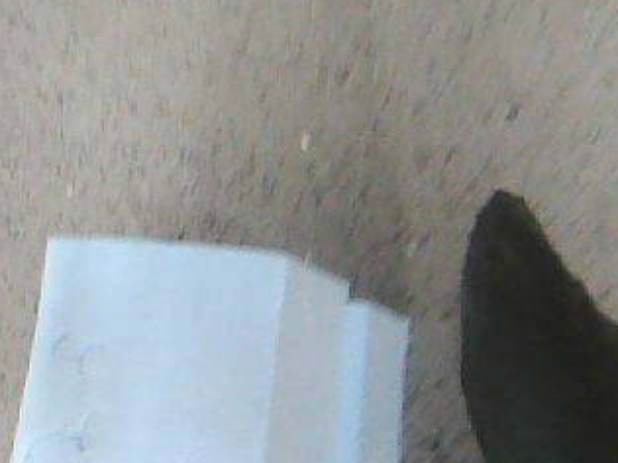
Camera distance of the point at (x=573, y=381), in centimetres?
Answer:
~9 cm
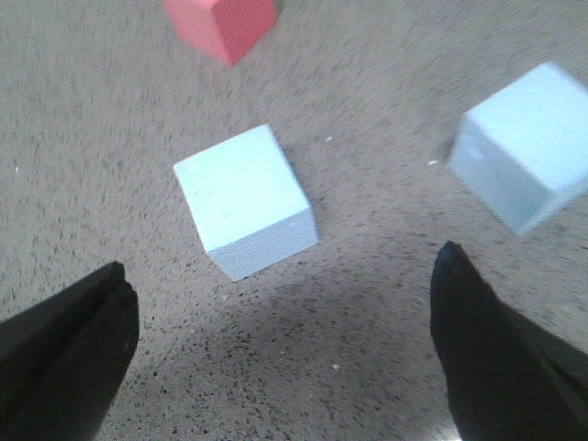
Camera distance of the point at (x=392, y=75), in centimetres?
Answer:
~34 cm
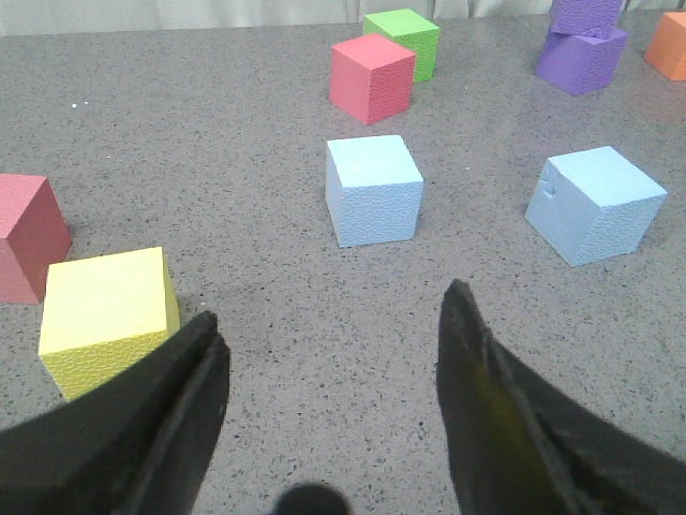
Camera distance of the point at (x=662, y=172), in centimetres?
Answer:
~49 cm
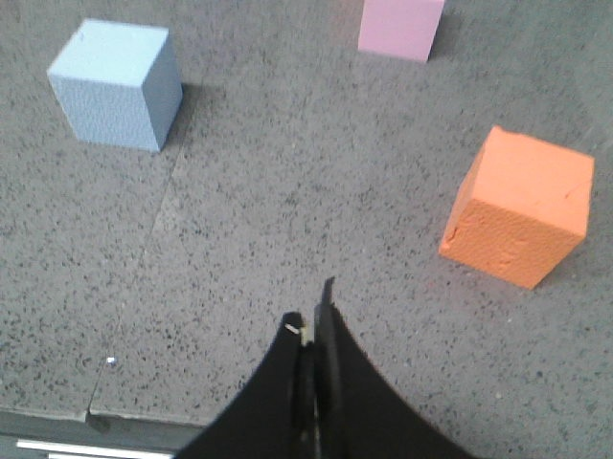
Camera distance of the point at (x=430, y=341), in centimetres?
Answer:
~27 cm
